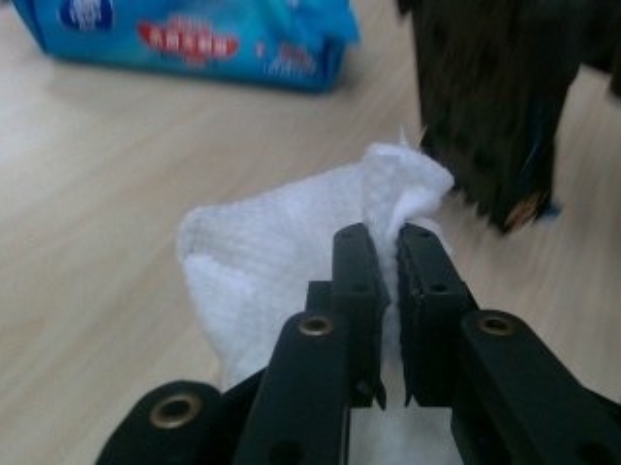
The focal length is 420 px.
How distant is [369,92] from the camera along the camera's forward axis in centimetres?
30.9

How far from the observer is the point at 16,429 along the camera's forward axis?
0.151 metres

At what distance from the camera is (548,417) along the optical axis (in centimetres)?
4.6

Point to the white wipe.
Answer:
[299, 241]

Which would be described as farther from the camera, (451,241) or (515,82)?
(451,241)

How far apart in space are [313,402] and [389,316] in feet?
0.136

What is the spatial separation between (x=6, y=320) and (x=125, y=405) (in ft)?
0.202

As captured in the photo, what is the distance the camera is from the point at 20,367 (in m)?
0.164

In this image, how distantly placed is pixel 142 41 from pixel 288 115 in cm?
10.0

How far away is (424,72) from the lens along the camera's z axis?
194 mm

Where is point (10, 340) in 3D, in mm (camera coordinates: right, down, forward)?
(-115, 42, 170)

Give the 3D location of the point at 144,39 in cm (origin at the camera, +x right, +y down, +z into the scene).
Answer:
(-10.3, -12.0, 26.9)

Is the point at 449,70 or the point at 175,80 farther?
the point at 175,80

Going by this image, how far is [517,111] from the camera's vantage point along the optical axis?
0.151m

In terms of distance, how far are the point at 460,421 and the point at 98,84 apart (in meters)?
0.291

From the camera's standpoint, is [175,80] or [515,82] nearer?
[515,82]

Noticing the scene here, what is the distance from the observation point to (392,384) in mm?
88

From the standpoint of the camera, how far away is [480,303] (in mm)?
202
